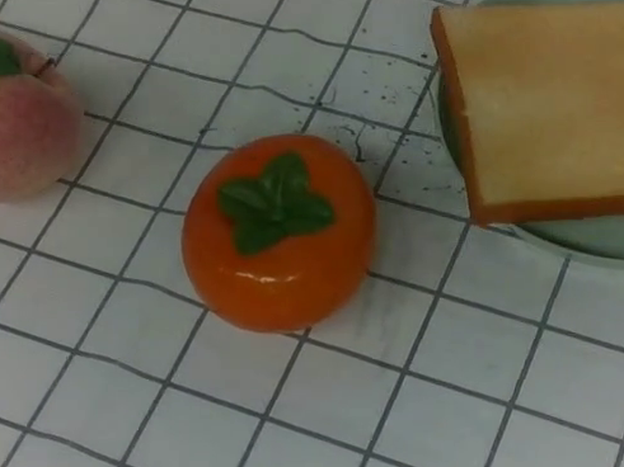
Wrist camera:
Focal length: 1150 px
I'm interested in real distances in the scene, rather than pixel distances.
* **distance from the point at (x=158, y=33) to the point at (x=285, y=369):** 21.4 cm
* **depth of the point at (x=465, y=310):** 49.9 cm
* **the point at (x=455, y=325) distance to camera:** 49.6 cm
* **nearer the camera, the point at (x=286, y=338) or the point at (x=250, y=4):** The point at (x=286, y=338)
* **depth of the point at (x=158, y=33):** 61.5 cm
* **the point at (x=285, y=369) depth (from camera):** 49.7 cm
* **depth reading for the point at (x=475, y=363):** 48.5 cm
